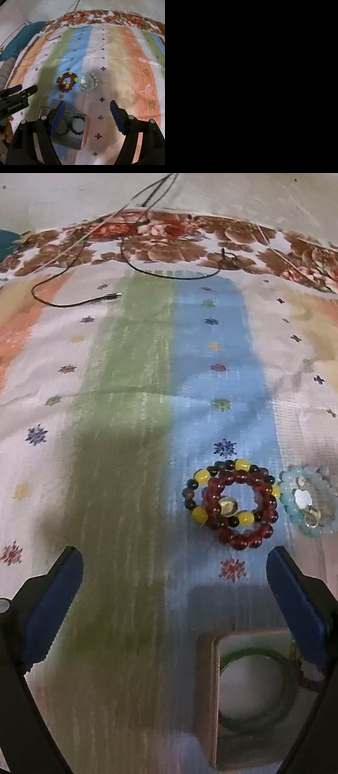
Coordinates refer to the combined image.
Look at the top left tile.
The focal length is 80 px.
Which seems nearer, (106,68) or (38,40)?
(106,68)

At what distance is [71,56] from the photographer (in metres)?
0.35

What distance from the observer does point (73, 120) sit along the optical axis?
213 millimetres

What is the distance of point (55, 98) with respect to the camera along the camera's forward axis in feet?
0.88

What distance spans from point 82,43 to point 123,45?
0.714ft

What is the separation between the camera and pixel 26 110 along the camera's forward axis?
256mm

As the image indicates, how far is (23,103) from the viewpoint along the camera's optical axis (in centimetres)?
10.1

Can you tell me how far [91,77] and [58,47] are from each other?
0.29 metres

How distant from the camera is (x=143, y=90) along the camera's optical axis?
0.21m

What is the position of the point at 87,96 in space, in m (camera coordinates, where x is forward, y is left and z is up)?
(0.248, -0.015, -0.043)

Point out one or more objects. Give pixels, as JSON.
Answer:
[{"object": "multicoloured bead bracelet", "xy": [77, 124]}, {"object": "box", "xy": [85, 132]}]

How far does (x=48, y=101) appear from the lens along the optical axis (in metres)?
0.27

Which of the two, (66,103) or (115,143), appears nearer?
(115,143)

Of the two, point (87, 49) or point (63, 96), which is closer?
point (63, 96)

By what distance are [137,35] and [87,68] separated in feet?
1.48

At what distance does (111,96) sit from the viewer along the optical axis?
0.747ft

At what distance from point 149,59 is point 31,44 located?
90.5 cm

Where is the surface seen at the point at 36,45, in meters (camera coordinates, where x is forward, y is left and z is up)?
(0.514, 0.382, 0.299)
